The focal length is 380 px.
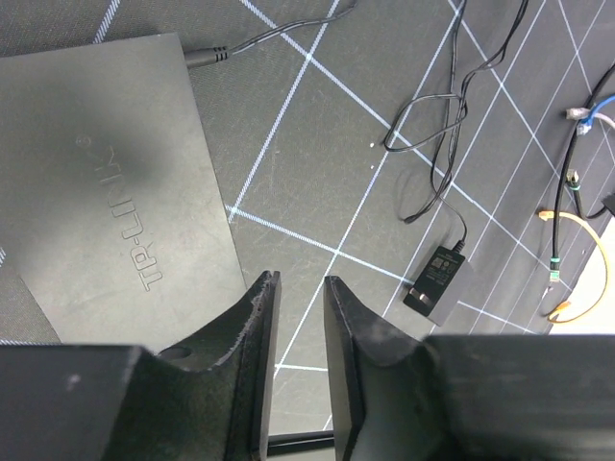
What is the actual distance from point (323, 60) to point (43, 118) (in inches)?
6.46

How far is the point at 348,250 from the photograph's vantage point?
320 mm

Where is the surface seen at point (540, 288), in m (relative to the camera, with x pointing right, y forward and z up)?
(0.393, 0.633, -0.095)

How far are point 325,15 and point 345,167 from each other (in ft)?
0.338

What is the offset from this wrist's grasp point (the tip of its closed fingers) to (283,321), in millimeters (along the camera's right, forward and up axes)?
(-16, 155, -53)

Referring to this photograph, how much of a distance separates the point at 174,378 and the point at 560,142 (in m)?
0.583

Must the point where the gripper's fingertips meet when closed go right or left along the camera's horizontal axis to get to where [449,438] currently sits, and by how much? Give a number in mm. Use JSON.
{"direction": "right", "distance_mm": 17}

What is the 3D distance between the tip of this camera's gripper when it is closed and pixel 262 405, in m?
0.054

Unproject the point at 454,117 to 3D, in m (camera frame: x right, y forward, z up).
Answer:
(0.133, 0.344, 0.106)

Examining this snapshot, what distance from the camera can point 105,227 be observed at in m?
0.179

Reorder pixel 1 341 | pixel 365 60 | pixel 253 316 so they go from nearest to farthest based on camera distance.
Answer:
pixel 253 316 → pixel 1 341 → pixel 365 60

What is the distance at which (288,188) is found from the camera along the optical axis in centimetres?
26.4

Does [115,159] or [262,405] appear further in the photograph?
[115,159]

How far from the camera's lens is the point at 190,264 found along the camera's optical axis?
0.693ft

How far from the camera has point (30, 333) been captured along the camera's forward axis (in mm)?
197

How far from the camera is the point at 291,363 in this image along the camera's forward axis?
32.7 centimetres

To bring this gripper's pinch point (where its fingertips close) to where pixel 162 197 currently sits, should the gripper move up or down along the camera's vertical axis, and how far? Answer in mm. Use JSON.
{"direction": "up", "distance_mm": 36}

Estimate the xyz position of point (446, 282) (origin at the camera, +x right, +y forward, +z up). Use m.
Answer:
(0.138, 0.378, -0.050)

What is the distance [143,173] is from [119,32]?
0.067 m

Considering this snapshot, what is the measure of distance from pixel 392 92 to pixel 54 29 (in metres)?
0.217

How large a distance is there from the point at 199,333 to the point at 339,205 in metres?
0.222

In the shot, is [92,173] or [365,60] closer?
[92,173]

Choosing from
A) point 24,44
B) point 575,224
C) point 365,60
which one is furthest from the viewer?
point 575,224

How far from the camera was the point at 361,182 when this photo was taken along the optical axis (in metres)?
0.303

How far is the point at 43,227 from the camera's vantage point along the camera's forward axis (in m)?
0.165

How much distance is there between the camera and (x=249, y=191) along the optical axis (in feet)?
0.807

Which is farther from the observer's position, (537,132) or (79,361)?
(537,132)
